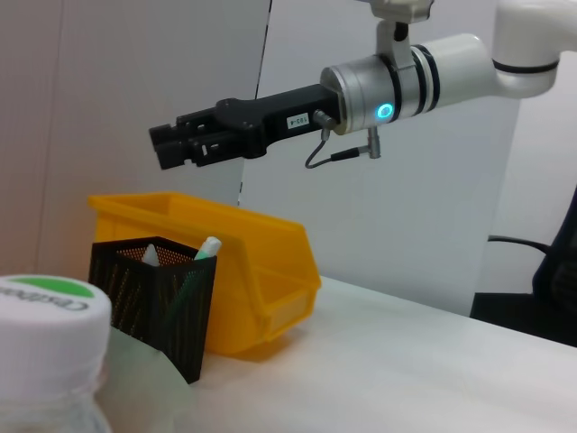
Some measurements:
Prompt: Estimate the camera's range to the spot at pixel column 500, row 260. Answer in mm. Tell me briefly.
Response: Its depth is about 2398 millimetres.

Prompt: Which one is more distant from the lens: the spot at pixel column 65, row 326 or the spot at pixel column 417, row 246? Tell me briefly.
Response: The spot at pixel column 417, row 246.

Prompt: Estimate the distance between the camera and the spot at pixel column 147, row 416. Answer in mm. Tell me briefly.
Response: Approximately 339 millimetres.

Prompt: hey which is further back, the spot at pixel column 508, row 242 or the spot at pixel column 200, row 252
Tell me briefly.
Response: The spot at pixel column 508, row 242, it's more distant.

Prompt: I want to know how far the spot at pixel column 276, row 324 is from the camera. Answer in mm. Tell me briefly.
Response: Depth: 516 millimetres.

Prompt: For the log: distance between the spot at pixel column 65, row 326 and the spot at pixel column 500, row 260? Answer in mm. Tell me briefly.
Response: About 2497 millimetres, straight-line.

